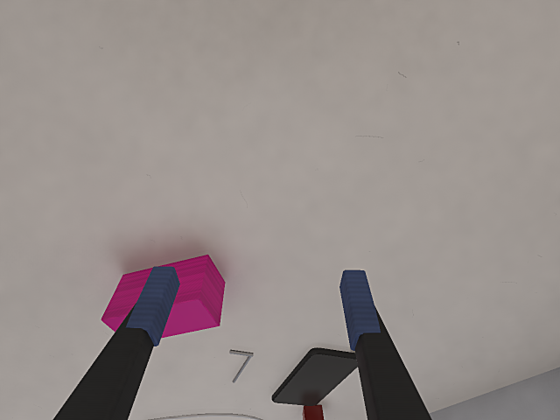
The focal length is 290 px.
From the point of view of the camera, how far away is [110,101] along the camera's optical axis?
17.5cm

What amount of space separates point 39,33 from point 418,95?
0.716 ft

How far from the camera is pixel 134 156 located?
0.20 metres

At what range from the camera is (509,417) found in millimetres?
451

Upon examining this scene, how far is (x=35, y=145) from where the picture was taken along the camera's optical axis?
0.19m

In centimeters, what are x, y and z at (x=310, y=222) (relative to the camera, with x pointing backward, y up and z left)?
(-24.0, -1.1, -2.5)

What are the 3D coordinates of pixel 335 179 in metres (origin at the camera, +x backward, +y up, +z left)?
(-0.216, 0.023, -0.042)

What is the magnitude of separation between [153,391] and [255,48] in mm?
469

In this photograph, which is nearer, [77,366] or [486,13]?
[486,13]

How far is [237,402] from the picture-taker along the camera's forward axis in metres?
0.46

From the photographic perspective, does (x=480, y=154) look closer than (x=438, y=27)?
No

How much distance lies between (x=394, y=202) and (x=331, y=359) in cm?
24.2

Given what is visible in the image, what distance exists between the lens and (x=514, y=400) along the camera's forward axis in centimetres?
45.8

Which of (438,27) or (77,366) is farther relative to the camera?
(77,366)

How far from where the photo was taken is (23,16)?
0.483ft

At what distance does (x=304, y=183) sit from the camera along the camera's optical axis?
0.22 metres

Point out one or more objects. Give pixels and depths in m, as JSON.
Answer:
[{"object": "box", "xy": [189, 301], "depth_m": 0.219}, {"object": "hex key", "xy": [244, 364], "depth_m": 0.375}, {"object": "phone", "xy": [315, 376], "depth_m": 0.397}]

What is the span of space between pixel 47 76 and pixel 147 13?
0.07m
